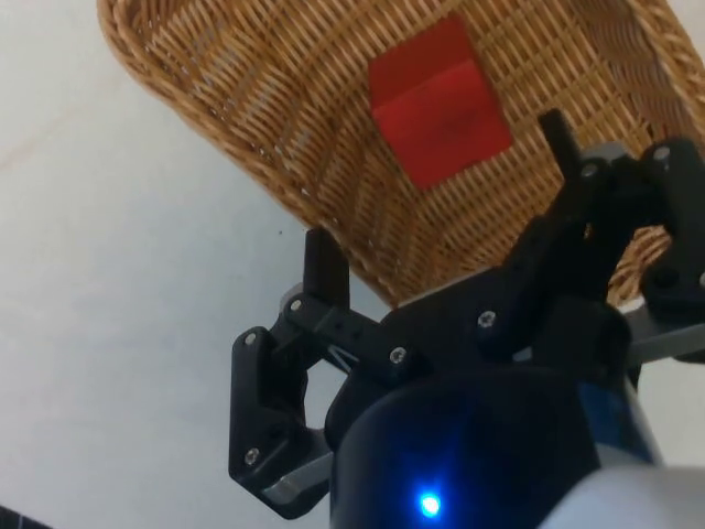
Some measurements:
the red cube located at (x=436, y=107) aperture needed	4.9 centimeters.
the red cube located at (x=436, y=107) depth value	29.1 centimeters.
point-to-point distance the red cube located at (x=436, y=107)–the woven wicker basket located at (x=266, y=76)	9.1 centimeters.
